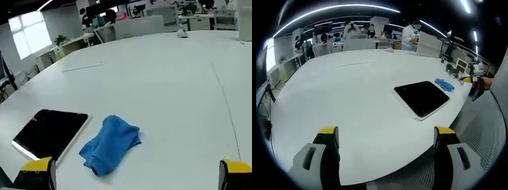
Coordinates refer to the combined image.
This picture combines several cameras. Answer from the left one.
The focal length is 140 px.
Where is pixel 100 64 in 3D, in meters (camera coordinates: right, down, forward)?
(-0.121, -0.148, 0.671)

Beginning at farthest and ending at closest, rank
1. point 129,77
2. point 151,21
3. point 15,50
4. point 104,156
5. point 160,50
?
point 15,50 > point 151,21 > point 160,50 > point 129,77 > point 104,156

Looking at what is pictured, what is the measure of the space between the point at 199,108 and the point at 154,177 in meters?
0.16

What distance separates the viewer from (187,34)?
84.2 cm

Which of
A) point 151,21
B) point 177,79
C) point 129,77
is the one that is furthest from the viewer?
point 151,21

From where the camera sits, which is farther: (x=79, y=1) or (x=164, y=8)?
(x=79, y=1)

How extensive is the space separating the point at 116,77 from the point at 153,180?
0.37 m

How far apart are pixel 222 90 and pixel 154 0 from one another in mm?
2391

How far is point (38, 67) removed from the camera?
4408 millimetres

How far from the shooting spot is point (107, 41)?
2.19 m

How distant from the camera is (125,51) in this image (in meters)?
0.77

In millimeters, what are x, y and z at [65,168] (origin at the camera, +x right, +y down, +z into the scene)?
(-108, 127, 209)

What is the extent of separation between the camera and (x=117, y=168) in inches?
7.58

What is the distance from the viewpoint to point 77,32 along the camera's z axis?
5.79 meters

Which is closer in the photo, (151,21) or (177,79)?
(177,79)

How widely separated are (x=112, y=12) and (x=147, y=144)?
251.0cm

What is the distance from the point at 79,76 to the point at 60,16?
6203 millimetres

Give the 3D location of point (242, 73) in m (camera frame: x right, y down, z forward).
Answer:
(0.331, -0.063, 0.305)

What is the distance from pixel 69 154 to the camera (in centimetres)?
23.7

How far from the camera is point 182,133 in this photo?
21.7cm

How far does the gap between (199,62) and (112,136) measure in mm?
383

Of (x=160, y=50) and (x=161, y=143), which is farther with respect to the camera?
(x=160, y=50)

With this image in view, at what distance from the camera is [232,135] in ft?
0.58
